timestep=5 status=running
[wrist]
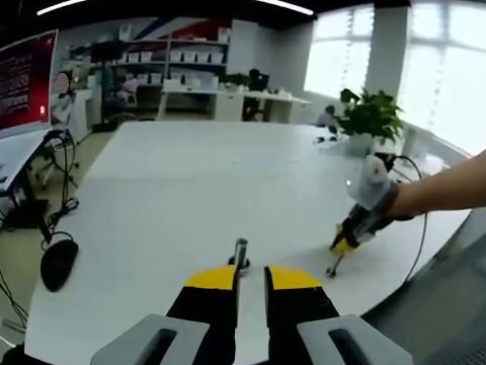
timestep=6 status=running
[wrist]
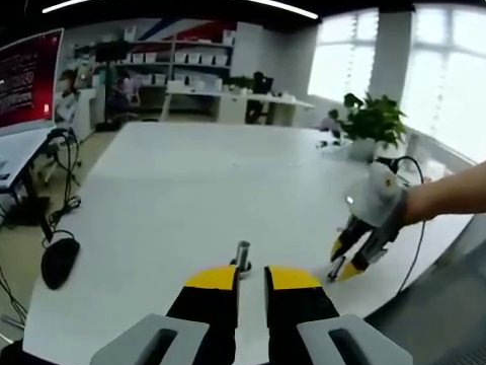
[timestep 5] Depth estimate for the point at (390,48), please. About 2.05 m
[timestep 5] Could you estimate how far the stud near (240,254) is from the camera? About 0.32 m
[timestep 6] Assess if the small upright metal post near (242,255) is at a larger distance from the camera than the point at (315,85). Nope
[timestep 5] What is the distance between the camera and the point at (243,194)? About 0.56 m
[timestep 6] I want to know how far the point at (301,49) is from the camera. About 4.49 m
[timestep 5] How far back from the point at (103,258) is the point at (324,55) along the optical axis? About 3.28 m
